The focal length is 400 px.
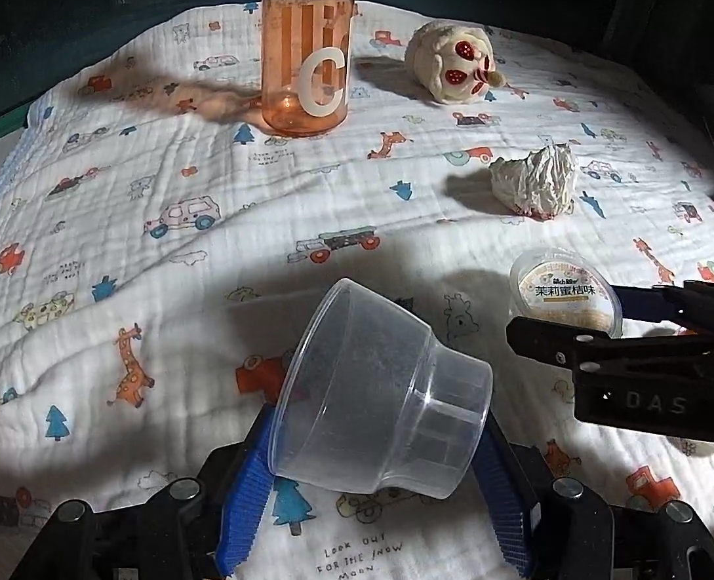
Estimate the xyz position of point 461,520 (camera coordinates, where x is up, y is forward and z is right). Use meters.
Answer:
(-0.100, 0.151, 0.045)

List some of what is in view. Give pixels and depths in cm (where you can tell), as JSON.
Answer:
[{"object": "printed blanket", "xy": [111, 231], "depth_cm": 24.0}, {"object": "clear plastic cup", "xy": [380, 389]}]

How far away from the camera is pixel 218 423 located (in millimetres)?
171

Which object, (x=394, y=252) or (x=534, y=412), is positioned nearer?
(x=534, y=412)

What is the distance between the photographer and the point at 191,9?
374 millimetres

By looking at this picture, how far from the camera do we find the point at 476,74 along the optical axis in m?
0.33

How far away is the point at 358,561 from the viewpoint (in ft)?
0.45

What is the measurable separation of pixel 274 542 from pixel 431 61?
397 mm

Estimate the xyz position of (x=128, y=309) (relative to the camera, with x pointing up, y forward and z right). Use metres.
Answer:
(-0.009, 0.199, -0.127)

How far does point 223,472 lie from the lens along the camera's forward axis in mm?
79

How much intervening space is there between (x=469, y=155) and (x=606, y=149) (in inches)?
8.31

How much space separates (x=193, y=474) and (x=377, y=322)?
12.0 cm

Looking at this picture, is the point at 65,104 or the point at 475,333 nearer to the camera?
the point at 475,333

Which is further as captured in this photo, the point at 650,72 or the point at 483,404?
the point at 650,72

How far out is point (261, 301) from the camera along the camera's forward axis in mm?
212

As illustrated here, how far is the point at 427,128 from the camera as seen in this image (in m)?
0.34

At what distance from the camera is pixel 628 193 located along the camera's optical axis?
321 millimetres

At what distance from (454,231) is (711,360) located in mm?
184
